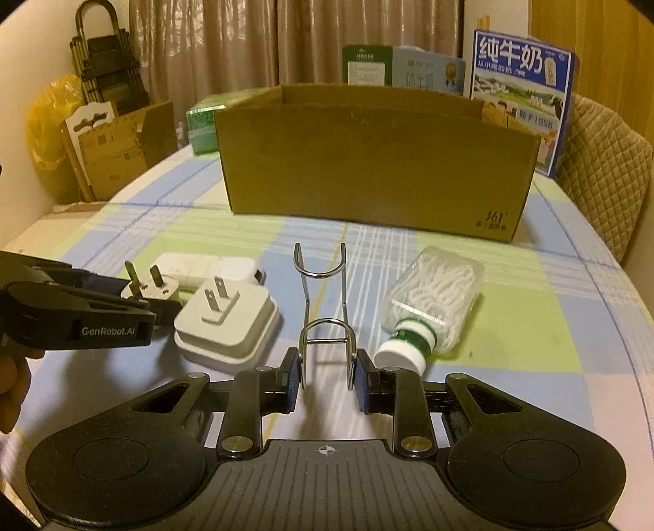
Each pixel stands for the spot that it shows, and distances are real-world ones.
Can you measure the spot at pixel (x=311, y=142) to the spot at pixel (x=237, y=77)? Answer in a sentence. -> Between the spot at pixel (x=311, y=142) and the spot at pixel (x=237, y=77), the distance is 1502 mm.
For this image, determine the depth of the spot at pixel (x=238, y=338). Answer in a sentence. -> From the viewpoint of this photo, the spot at pixel (x=238, y=338) is 179 mm away.
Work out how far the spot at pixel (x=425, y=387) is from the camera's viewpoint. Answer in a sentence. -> From the lens, the spot at pixel (x=425, y=387) is about 89 mm away.
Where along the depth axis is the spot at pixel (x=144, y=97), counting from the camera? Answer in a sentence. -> The camera is separated from the spot at pixel (x=144, y=97) by 1448 mm.
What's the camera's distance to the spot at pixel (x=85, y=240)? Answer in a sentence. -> The depth of the spot at pixel (x=85, y=240) is 331 mm.
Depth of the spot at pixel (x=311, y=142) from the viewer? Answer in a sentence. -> The spot at pixel (x=311, y=142) has a depth from the camera of 277 mm.
